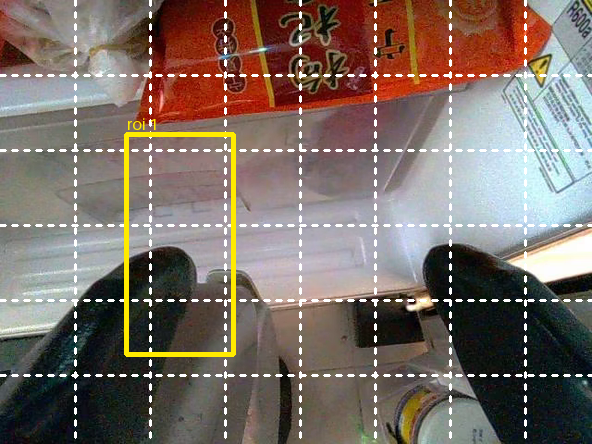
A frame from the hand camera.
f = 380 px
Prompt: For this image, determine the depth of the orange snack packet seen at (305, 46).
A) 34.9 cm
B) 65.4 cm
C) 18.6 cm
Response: C)

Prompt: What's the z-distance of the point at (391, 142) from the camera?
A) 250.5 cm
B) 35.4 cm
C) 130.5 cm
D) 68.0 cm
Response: B)

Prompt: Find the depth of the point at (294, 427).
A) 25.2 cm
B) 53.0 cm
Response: B)

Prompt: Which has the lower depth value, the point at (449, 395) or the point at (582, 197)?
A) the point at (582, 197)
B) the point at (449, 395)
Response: A)

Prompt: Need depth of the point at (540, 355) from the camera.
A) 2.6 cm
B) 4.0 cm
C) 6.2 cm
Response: C)

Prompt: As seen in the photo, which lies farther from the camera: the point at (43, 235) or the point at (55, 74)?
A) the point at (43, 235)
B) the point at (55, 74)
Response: A)

